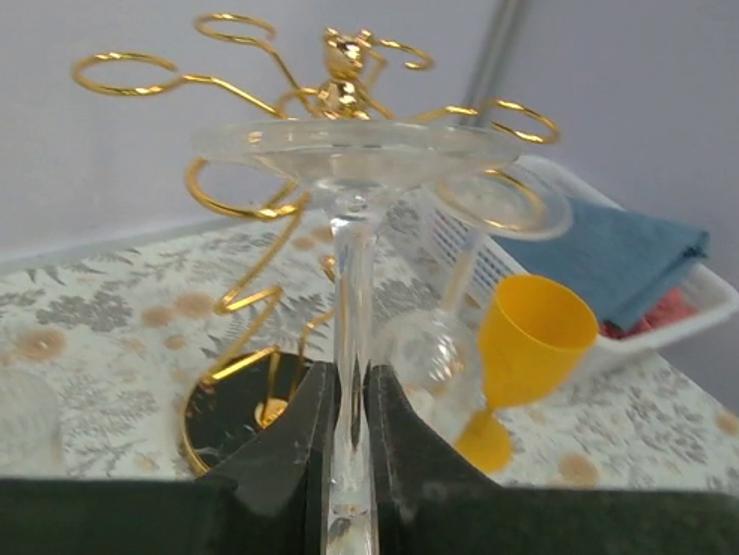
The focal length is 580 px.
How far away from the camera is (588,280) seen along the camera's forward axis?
25.50 inches

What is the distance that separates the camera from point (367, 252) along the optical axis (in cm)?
13.0

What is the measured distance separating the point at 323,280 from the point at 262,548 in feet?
2.078

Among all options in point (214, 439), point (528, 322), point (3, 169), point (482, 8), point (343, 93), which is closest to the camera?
point (343, 93)

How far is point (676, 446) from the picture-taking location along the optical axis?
1.951ft

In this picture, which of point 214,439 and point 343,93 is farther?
point 214,439

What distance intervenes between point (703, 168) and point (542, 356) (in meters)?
0.428

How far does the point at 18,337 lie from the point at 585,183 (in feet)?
2.328

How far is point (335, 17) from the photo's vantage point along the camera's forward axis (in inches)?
26.56

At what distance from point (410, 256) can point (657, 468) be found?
37.0cm

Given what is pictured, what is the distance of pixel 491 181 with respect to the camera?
0.872 ft

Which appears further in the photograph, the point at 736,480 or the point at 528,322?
the point at 736,480

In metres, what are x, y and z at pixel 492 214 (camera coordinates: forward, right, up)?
(0.249, 0.052, 0.026)

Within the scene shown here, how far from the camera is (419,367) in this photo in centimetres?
30.0

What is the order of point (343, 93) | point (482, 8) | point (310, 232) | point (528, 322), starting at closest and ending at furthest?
1. point (343, 93)
2. point (528, 322)
3. point (310, 232)
4. point (482, 8)

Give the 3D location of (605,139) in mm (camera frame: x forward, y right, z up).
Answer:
(781, 312, 182)

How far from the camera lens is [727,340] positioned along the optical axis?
0.708 meters

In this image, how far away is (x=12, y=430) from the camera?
0.808ft

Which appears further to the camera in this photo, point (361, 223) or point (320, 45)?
point (320, 45)

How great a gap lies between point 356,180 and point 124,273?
553mm

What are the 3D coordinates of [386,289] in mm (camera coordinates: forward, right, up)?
(693, 20, -15)

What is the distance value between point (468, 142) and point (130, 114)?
560 mm

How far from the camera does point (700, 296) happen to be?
0.676m
